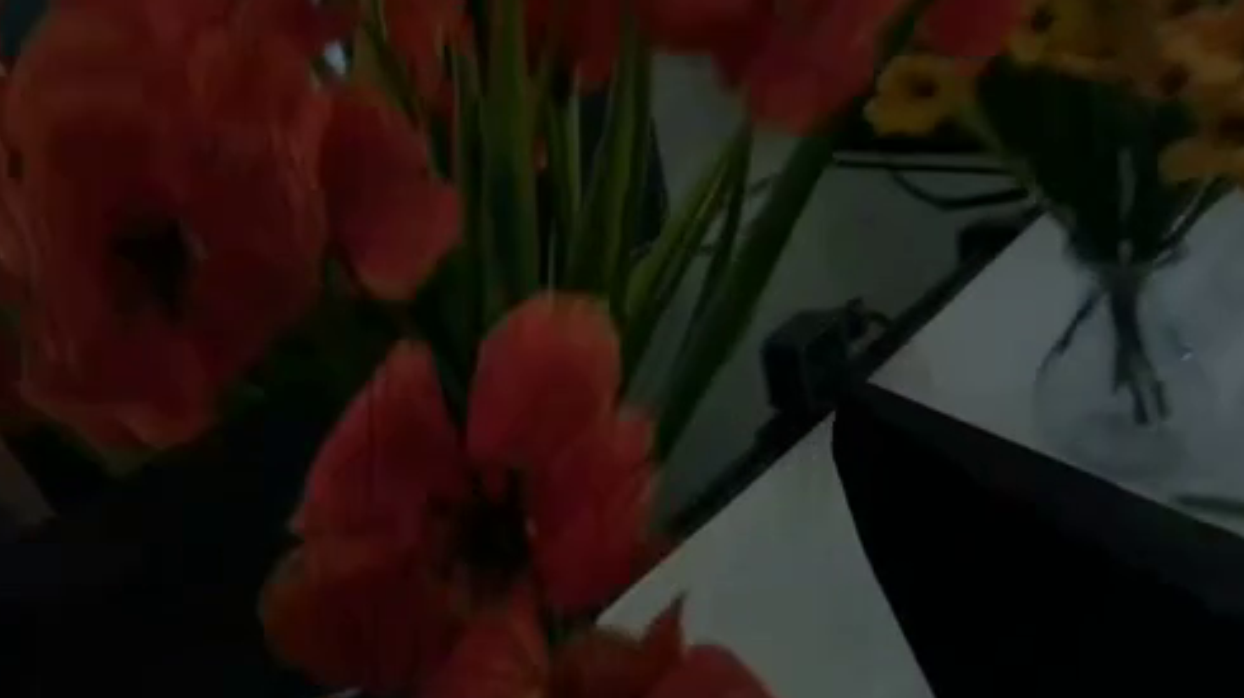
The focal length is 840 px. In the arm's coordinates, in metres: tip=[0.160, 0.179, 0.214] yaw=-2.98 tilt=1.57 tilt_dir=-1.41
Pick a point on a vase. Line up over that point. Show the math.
Vase: at (1125, 399)
Where the gripper would land: (593, 414)
Gap right in the image: about 0.226 m
Gap up in the image: about 0.248 m
Image right, in the arm's axes = (cos(yaw), sin(yaw)) = (cos(-2.98), sin(-2.98)) = (-0.987, -0.161)
Image up, in the arm's axes = (-sin(yaw), cos(yaw)) = (0.161, -0.987)
Move = gap right * image right + gap up * image up = 0.226 * (-0.987, -0.161) + 0.248 * (0.161, -0.987) = (-0.183, -0.281) m
Target = tip + move = (0.160, 0.179) + (-0.183, -0.281) = (-0.023, -0.102) m
Length of the move = sqrt((-0.183)^2 + (-0.281)^2) = 0.335 m
Lined up before the move (within 0.02 m)? 0.335 >= 0.02, so no
